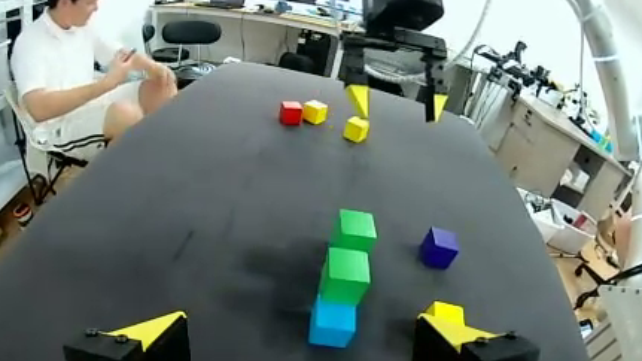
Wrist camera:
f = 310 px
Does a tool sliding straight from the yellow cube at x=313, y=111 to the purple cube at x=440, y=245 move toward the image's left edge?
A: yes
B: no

B: no

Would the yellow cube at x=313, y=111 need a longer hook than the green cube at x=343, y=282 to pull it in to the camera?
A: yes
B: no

A: yes

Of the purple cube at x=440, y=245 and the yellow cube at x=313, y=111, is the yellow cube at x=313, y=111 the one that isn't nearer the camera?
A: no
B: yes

B: yes

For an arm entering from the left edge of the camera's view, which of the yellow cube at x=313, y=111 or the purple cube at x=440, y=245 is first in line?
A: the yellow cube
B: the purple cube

A: the yellow cube

